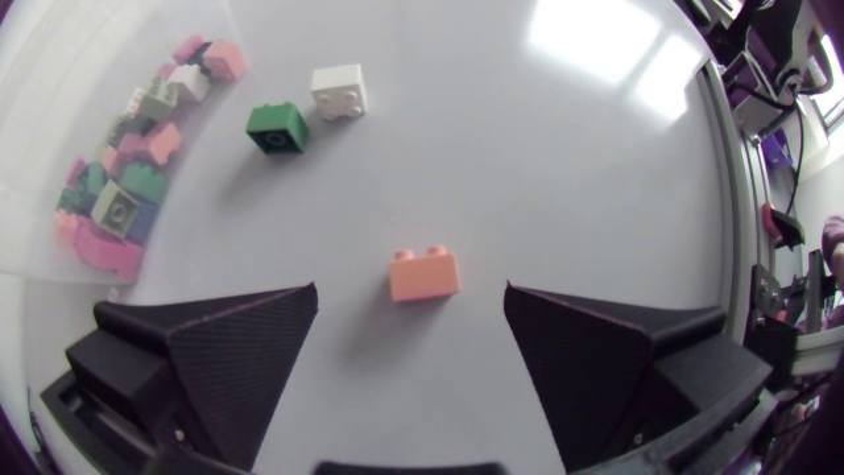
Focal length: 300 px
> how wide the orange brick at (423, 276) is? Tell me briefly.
I'd say 1.9 cm.
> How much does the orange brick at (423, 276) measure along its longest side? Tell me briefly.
Maybe 3.1 cm.
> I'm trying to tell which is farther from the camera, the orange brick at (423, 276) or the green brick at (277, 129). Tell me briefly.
The green brick sits farther back.
